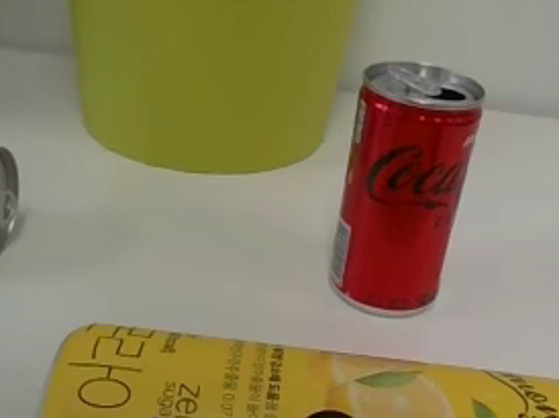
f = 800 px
the red can at (413, 145) est. width: 49 mm
max dimension of the red can at (413, 145): 112 mm
distance from camera to the red can at (413, 145): 320 mm
